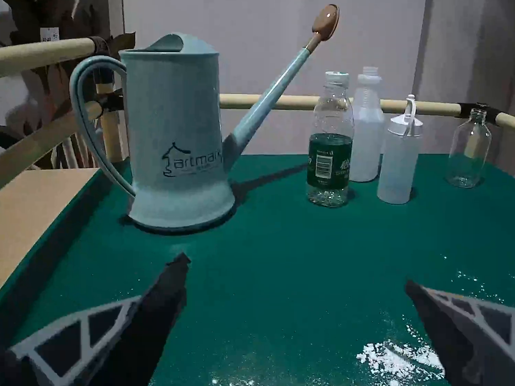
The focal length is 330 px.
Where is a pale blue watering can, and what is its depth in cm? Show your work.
Position in the image: (180, 157)
Endpoints: (202, 41), (232, 208)
Apparent size = sqrt((232 - 202)**2 + (208 - 41)**2) = 170 px
True size ~ 20.6 cm
Depth = focal length * true size / apparent size = 330 * 20.6 / 170 = 40.0 cm
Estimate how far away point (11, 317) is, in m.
0.255
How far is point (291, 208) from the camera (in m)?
0.482
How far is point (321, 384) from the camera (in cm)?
23.5
